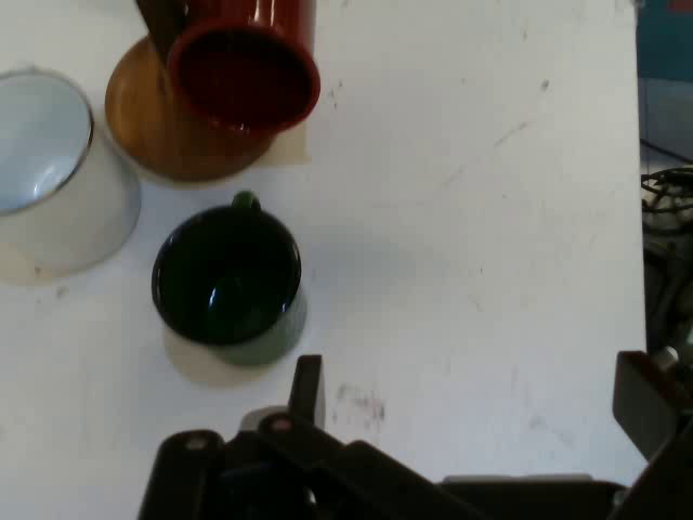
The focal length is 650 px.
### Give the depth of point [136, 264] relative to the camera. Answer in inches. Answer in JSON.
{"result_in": 19.4}

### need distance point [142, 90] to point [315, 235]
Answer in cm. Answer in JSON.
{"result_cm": 19.1}

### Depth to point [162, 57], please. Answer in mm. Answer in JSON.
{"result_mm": 469}

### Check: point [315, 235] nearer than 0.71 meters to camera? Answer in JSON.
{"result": true}

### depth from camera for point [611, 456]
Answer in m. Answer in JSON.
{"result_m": 0.414}

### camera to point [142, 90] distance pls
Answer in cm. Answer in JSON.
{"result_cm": 53.4}

